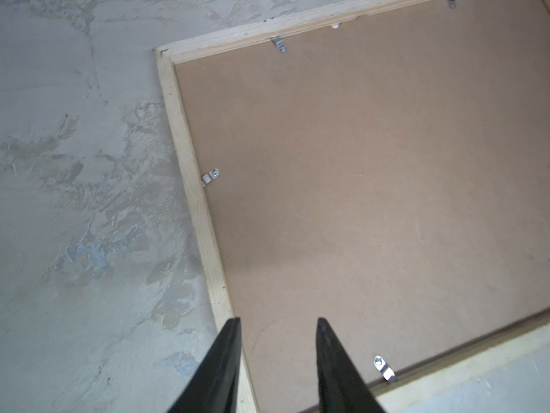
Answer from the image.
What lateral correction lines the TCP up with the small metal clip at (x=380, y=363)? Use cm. 8.9cm to the right, approximately.
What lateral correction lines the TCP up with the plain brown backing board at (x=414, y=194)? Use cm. 13.6cm to the right, approximately.
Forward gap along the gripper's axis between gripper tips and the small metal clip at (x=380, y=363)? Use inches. About 2.1in, forward only.
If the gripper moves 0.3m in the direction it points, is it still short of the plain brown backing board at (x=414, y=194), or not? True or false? False.
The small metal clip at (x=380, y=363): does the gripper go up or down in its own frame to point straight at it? Move the gripper down.
